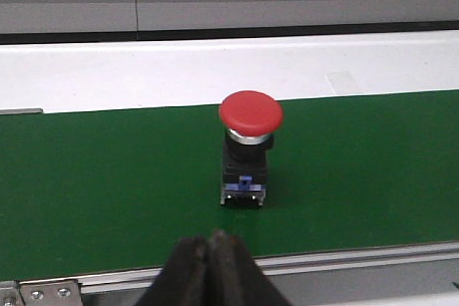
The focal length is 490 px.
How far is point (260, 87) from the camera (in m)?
0.54
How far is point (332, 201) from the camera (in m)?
0.34
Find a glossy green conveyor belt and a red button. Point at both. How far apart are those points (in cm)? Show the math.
Glossy green conveyor belt: at (44, 196), depth ≈ 33.7 cm
Red button: at (252, 113), depth ≈ 29.2 cm
Gap in the image plane ≈ 14.7 cm
Depth gap = 33.7 − 29.2 = 4.5 cm
Total distance = √(gap in the image plane² + depth gap²) = √(14.7² + 4.5²) = 15.4 cm
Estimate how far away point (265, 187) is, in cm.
31.7
